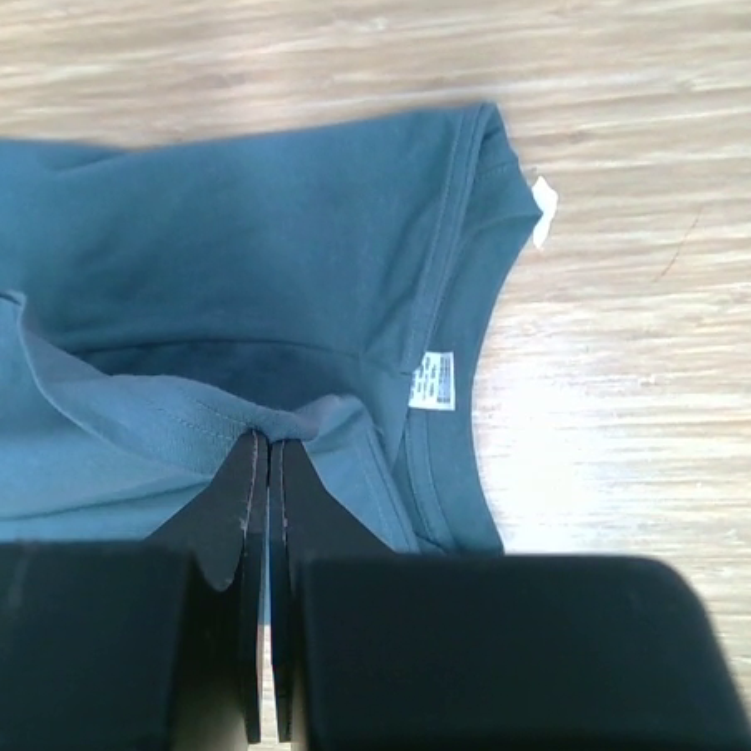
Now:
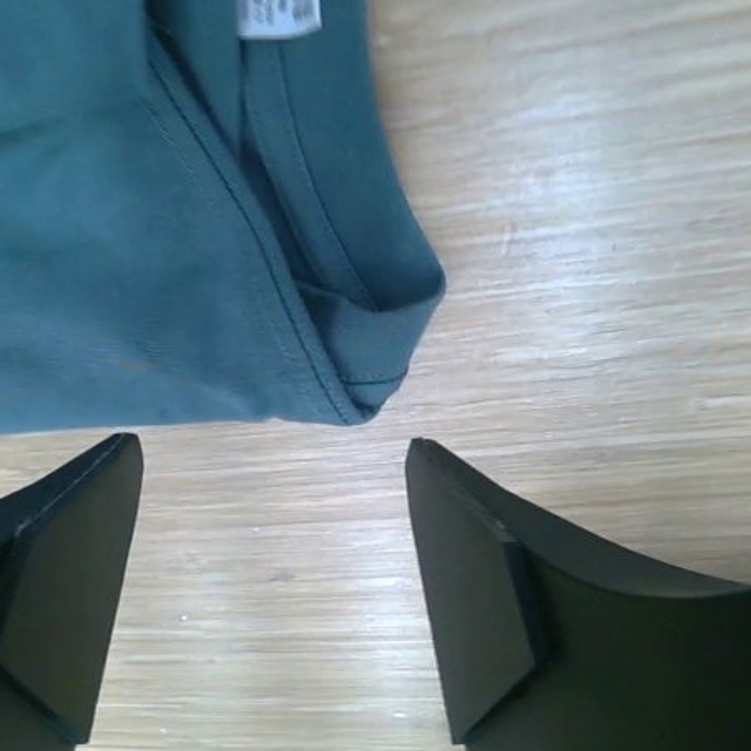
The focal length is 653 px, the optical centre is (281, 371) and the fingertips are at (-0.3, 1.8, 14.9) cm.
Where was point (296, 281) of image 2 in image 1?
[417, 537]
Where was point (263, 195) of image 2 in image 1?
[404, 485]
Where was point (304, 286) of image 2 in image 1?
[421, 541]
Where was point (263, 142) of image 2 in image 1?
[410, 458]
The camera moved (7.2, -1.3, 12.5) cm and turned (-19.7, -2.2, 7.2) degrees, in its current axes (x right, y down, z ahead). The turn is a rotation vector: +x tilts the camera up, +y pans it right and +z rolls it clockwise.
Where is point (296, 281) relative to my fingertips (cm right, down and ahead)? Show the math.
Same point in image 1: (417, 537)
Lens distortion: small
With the camera's turn undone = (417, 537) rotated by (19.7, 2.2, -7.2) degrees = (446, 290)
Disparity in x = 446 - 296 = 150 px
Pixels from centre = 446 - 281 = 165 px
Depth = (focal length × move right - pixels from centre × move ahead) / disparity = (653 × 7.2 - 165 × 12.5) / 150 = (4701.6 - 2062.5) / 150 = 2639.1 / 150 = 17.6 cm
Right of the camera = (x - centre x) × depth / focal length = (296 - 281) × 17.6 / 653 = 0.4 cm
Down from the camera = (y - centre y) × depth / focal length = (281 - 371) × 17.6 / 653 = -2.4 cm
From the fingertips = (right, down, depth) - fingertips = (0.4, -2.4, 17.6) - (-0.3, 1.8, 14.9) = (0.7, -4.2, 2.7) cm
If I closed now, would that point be between the fingertips? no
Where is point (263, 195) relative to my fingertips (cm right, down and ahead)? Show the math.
Same point in image 1: (404, 485)
Lens distortion: small
With the camera's turn undone = (404, 485) rotated by (19.7, 2.2, -7.2) degrees = (430, 241)
Disparity in x = 430 - 263 = 167 px
Pixels from centre = 430 - 281 = 149 px
Depth = (focal length × move right - pixels from centre × move ahead) / disparity = (653 × 7.2 - 149 × 12.5) / 167 = (4701.6 - 1862.5) / 167 = 2839.1 / 167 = 17.0 cm
Right of the camera = (x - centre x) × depth / focal length = (263 - 281) × 17.0 / 653 = -0.5 cm
Down from the camera = (y - centre y) × depth / focal length = (195 - 371) × 17.0 / 653 = -4.6 cm
From the fingertips = (right, down, depth) - fingertips = (-0.5, -4.6, 17.0) - (-0.3, 1.8, 14.9) = (-0.2, -6.4, 2.1) cm
If I closed now, would that point be between the fingertips? no
